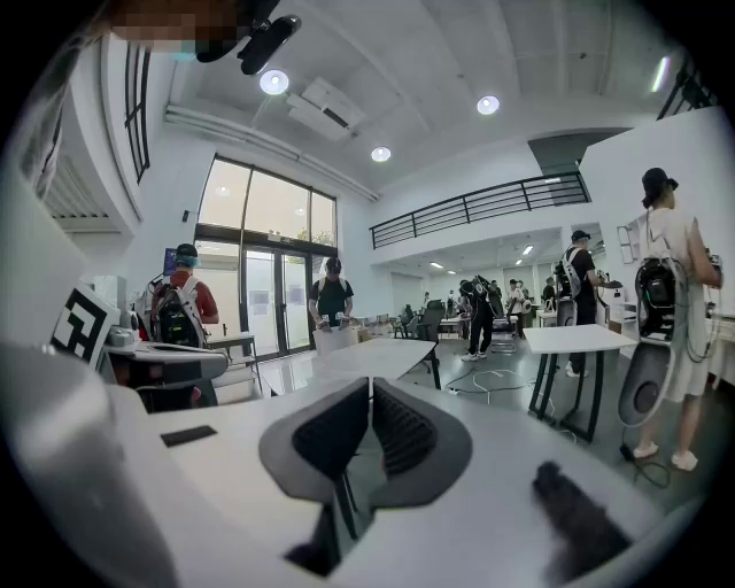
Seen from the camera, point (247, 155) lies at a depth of 9.5 ft.
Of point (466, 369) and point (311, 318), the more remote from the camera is point (311, 318).
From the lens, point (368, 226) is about 19.3 ft away.
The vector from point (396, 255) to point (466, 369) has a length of 12.5 ft.
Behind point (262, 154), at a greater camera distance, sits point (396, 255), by 7.1 ft.
